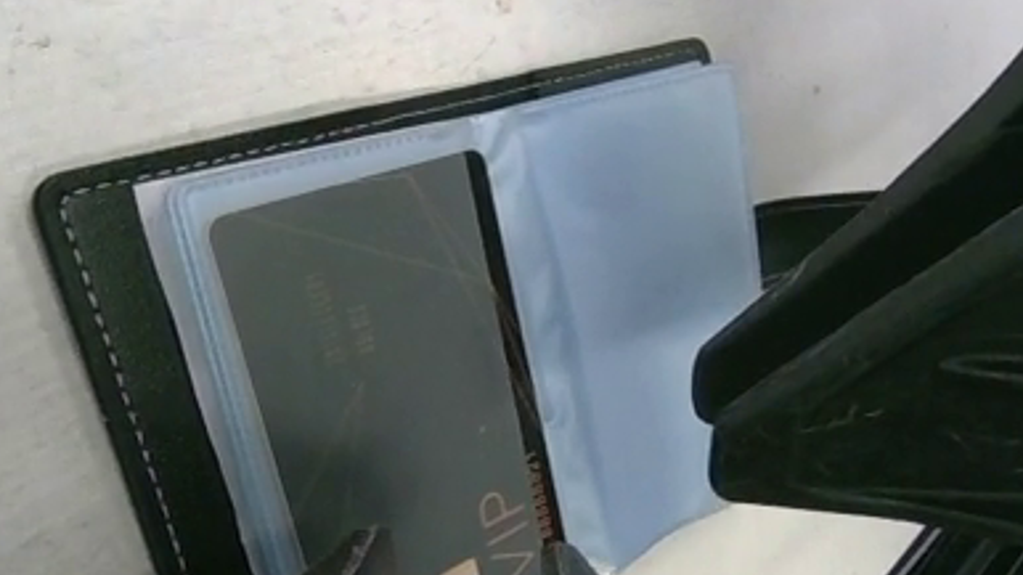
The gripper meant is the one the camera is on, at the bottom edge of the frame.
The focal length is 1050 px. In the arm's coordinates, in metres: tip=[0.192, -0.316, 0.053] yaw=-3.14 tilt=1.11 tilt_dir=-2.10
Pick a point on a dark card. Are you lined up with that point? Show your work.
Dark card: pixel (372, 377)
Where the gripper would land, going straight down: (312, 540)
Gap right in the image ≈ 0.004 m
Gap up in the image ≈ 0.028 m
Image right, in the arm's axes = (cos(yaw), sin(yaw)) = (cos(-3.14), sin(-3.14)) = (-1.000, -0.002)
Image up, in the arm's axes = (-sin(yaw), cos(yaw)) = (0.002, -1.000)
Move = gap right × image right + gap up × image up = 0.004 × (-1.000, -0.002) + 0.028 × (0.002, -1.000) = (-0.004, -0.028) m
Goal = tip + move = (0.192, -0.316) + (-0.004, -0.028) = (0.188, -0.344) m
Distance to move = √((-0.004)² + (-0.028)²) = 0.028 m
Lined up (within 0.02 m)? 0.028 ≥ 0.02, so no
